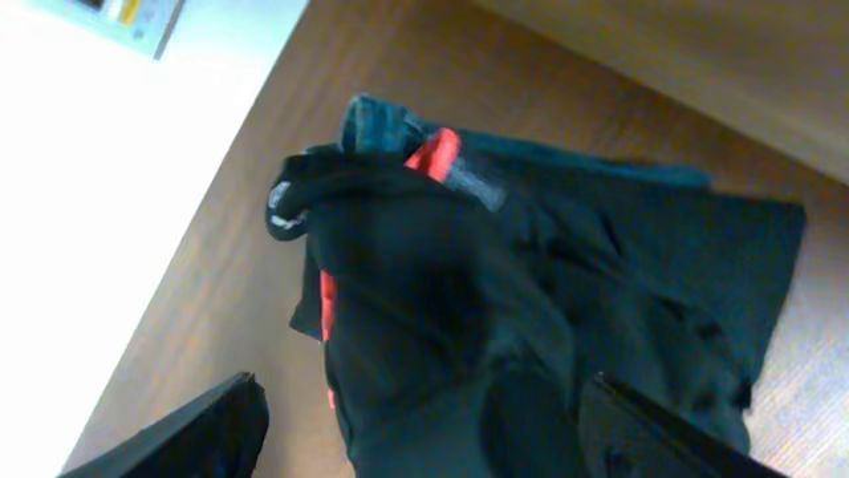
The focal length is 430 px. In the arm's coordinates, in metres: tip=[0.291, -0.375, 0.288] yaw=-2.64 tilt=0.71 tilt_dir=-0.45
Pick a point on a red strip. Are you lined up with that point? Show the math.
Red strip: at (435, 152)
Spot straight below the gripper: (580, 322)
Offset right in the image ~ -0.058 m
Offset up in the image ~ 0.105 m
Image right, in the arm's axes = (cos(yaw), sin(yaw)) = (cos(-2.64), sin(-2.64)) = (-0.877, -0.481)
Image up, in the arm's axes = (-sin(yaw), cos(yaw)) = (0.481, -0.877)
Move = offset right * image right + offset up * image up = -0.058 * (-0.877, -0.481) + 0.105 * (0.481, -0.877) = (0.101, -0.064) m
New position = tip + move = (0.291, -0.375) + (0.101, -0.064) = (0.392, -0.439) m
Distance to move = sqrt(0.101**2 + (-0.064)**2) = 0.120 m
Lined up (within 0.02 m)? 0.120 >= 0.02, so no
